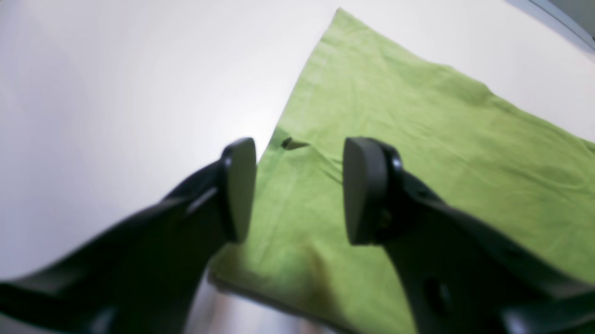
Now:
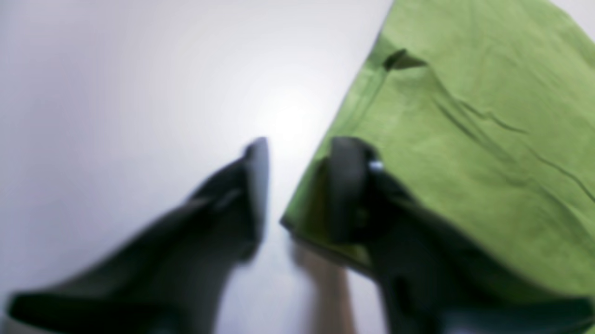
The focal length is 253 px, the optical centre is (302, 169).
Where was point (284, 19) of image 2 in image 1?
[201, 142]
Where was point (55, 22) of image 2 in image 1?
[29, 174]
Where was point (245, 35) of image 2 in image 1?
[172, 160]
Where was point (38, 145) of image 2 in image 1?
[19, 270]
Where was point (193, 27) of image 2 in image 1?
[132, 161]
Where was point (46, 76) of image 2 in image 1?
[23, 217]
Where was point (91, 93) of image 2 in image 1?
[57, 225]
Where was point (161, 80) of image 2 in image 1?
[109, 206]
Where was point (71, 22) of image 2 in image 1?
[41, 172]
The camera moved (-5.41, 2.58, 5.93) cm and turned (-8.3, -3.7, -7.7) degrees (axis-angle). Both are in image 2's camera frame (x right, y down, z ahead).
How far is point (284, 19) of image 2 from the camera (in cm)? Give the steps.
In image 1: (201, 142)
Lens distortion: small
Without the rotation = (201, 142) rotated by (8.3, 3.7, 7.7) degrees = (224, 93)
Parallax in y = 93 - 19 = 74 px
Pixels from centre = 93 - 169 = -76 px
Depth = (focal length * move down - pixels from centre * move ahead) / parallax = (253 * 2.58 - (-76) * 5.93) / 74 = (652.74 - (-450.68)) / 74 = 1103.42 / 74 = 14.9 cm
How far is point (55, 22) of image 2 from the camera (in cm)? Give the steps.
In image 1: (29, 174)
Lens distortion: too large to triangulate
Depth ~ 12.2 cm
